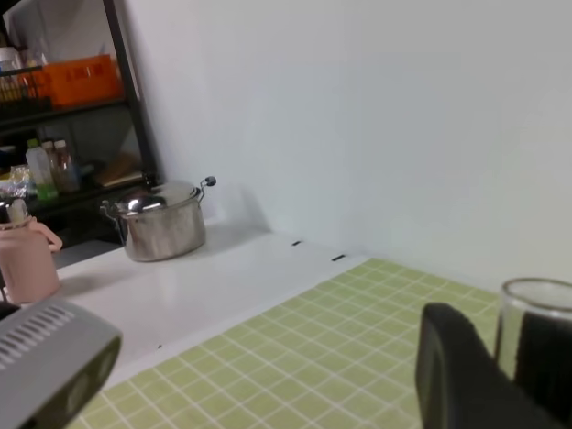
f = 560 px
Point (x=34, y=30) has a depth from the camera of 229 centimeters.
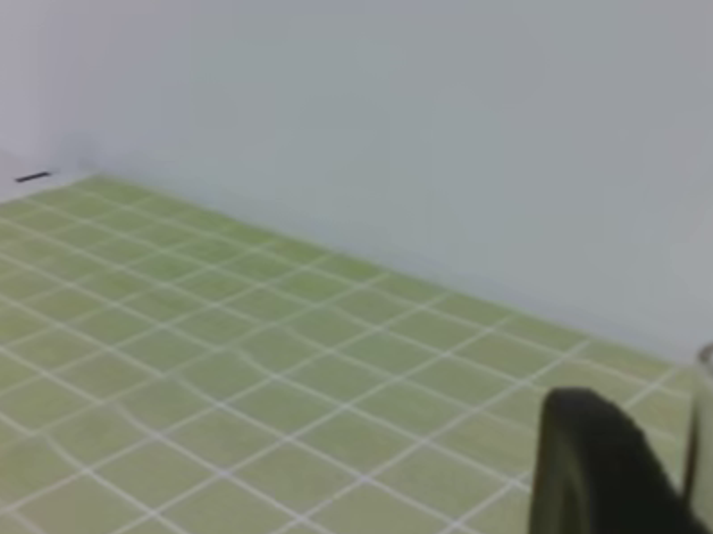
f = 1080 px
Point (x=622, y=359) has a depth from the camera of 57 centimeters.
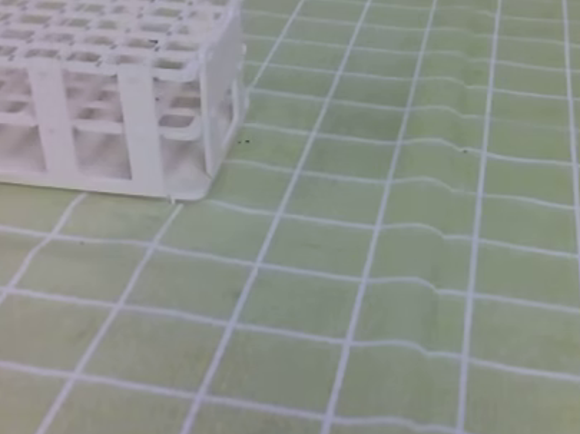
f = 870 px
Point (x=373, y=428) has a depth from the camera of 31 centimeters.
